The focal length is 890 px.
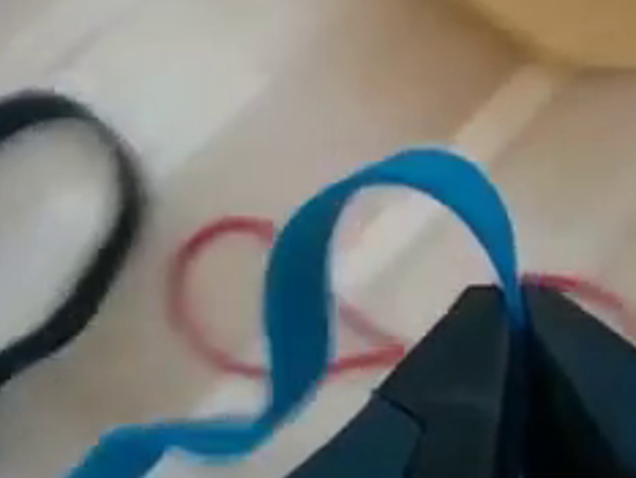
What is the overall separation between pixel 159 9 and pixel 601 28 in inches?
4.76

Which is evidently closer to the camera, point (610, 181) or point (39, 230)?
point (610, 181)

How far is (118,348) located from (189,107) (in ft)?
0.204

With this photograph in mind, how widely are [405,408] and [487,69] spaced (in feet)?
0.508

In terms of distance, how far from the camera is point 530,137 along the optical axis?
205 millimetres

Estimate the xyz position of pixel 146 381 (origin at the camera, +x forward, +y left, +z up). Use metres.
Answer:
(0.204, 0.038, -0.031)

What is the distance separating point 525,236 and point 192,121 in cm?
8.8

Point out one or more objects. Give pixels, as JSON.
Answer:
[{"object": "thin blue rubber band", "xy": [301, 299]}]

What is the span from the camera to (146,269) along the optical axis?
214 mm

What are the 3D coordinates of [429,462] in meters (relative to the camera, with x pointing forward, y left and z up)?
(0.064, -0.008, -0.016)

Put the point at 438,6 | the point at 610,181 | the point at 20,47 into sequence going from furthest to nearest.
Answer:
the point at 20,47
the point at 438,6
the point at 610,181

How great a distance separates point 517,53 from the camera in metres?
0.213

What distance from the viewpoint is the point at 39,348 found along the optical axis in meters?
0.213

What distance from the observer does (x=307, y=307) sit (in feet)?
0.661

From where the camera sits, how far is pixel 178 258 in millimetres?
213

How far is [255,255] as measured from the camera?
0.210m

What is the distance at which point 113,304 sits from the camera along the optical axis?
213 mm

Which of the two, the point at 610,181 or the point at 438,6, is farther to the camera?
the point at 438,6
